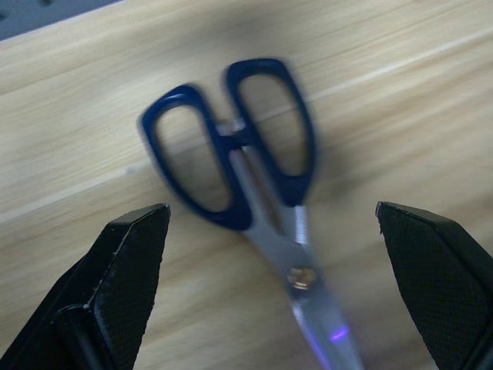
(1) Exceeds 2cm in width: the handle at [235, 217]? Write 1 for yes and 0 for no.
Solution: 1
